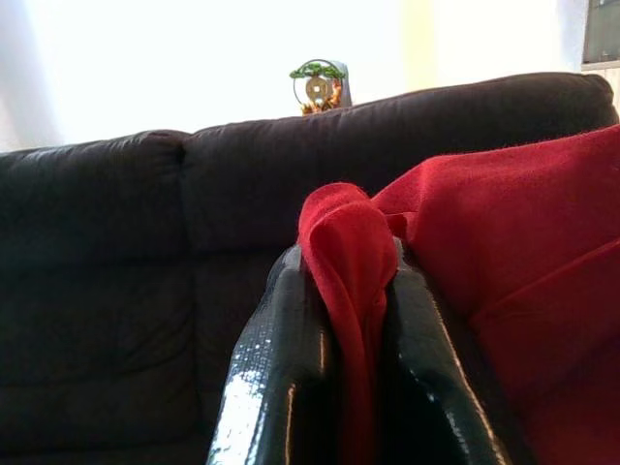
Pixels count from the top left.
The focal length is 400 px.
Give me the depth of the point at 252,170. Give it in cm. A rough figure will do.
58 centimetres

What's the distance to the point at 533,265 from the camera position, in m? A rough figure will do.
0.07 metres

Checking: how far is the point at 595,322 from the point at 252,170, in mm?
542 millimetres

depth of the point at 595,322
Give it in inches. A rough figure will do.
3 inches

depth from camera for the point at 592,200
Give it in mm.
72 millimetres

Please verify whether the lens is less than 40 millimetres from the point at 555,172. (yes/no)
no

